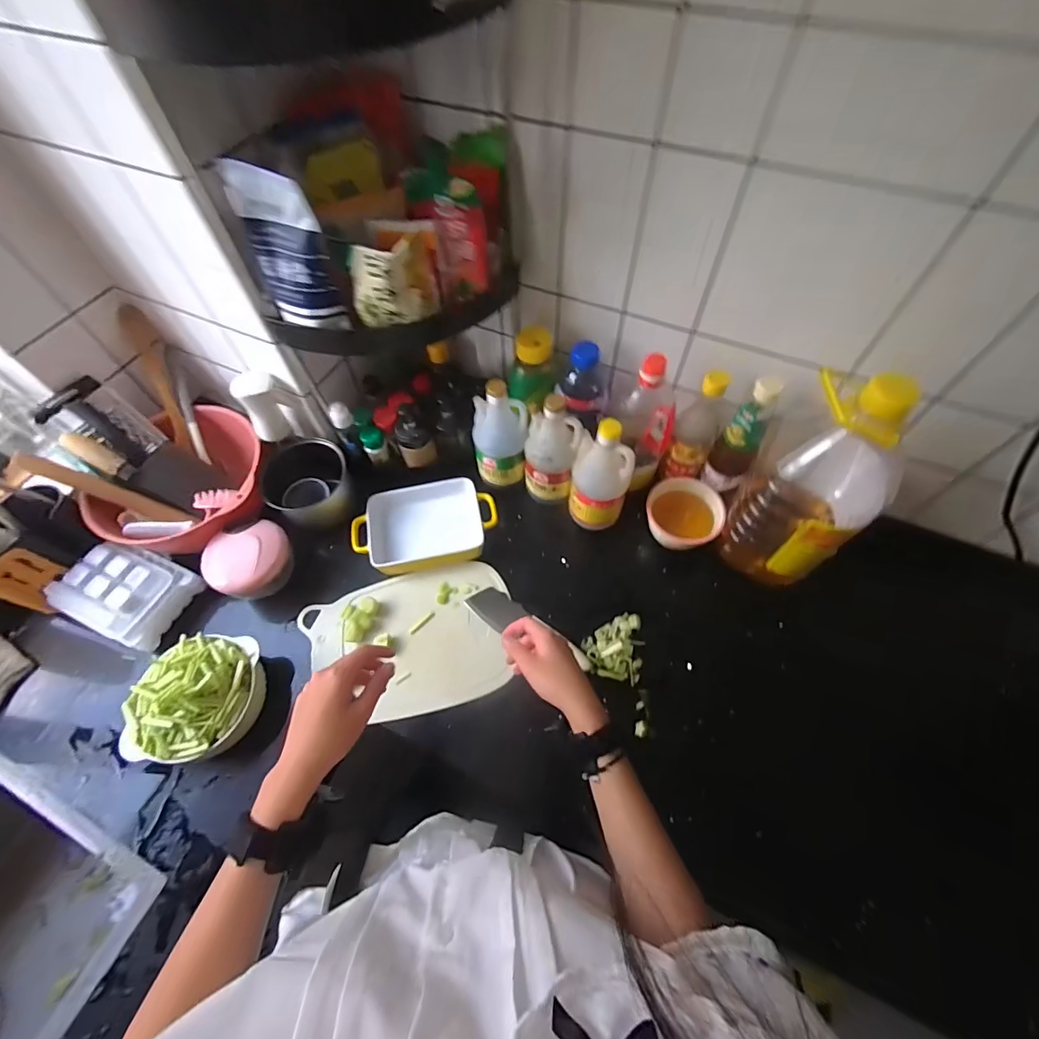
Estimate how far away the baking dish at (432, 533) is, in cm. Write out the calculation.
Endpoints: (350, 542), (497, 512)
Real span ≈ 25.3 cm
Span in pixels = √((497 - 350)² + (542 - 512)²) = 150 px
Focal length ≈ 470 px
Depth = focal length · real span / span in pixels = 470 · 25.3 / 150 = 79.3 cm
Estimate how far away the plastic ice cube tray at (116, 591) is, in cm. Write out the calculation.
Endpoints: (49, 584), (161, 643)
Real span ≈ 19.5 cm
Span in pixels = √((161 - 49)² + (643 - 584)²) = 127 px
Depth = focal length · real span / span in pixels = 470 · 19.5 / 127 = 72.2 cm
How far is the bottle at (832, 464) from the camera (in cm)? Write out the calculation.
Endpoints: (899, 373), (761, 583)
Real span ≈ 34.0 cm
Span in pixels = √((899 - 761)² + (583 - 373)²) = 251 px
Depth = focal length · real span / span in pixels = 470 · 34.0 / 251 = 63.7 cm
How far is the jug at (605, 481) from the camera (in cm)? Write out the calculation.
Endpoints: (618, 420), (582, 528)
Real span ≈ 16.9 cm
Span in pixels = √((618 - 582)² + (528 - 420)²) = 114 px
Depth = focal length · real span / span in pixels = 470 · 16.9 / 114 = 69.7 cm
